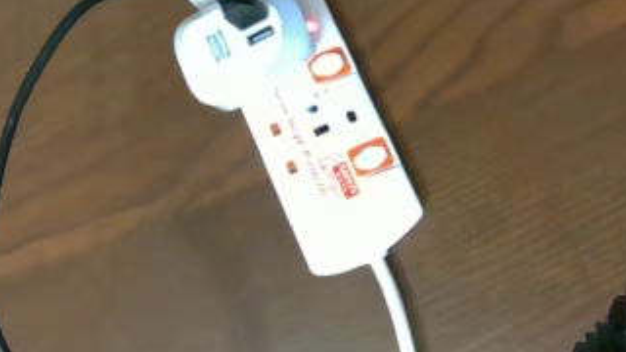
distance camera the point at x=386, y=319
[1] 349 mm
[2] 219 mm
[1] 349 mm
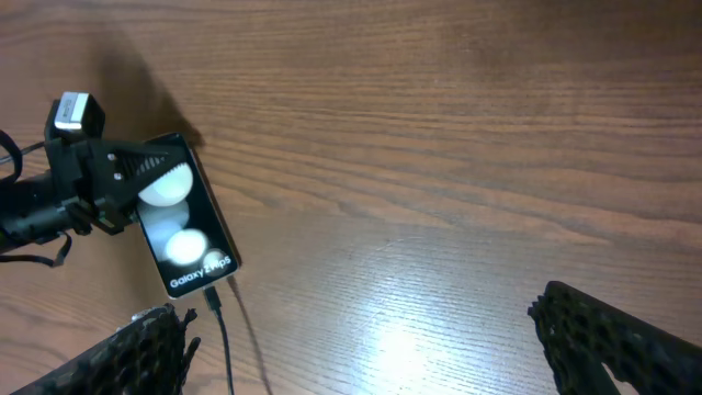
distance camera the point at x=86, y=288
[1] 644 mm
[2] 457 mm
[2] 457 mm
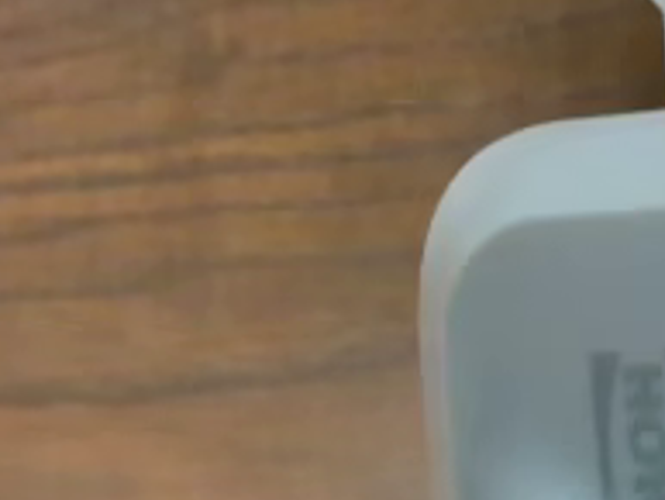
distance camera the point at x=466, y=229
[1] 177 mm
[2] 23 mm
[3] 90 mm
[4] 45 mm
[3] 90 mm
